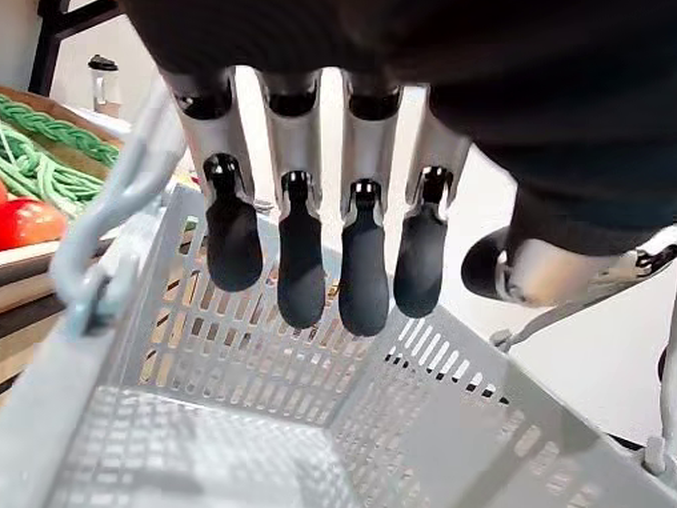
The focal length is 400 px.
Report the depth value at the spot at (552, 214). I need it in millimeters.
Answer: Roughly 132 mm
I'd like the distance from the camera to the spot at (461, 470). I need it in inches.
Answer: Roughly 9.6 in
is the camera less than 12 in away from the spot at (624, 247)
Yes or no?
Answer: Yes
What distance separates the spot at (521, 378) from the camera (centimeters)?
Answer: Roughly 23.3 cm
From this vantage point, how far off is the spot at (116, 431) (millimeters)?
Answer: Roughly 274 mm
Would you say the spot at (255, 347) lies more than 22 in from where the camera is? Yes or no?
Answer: No
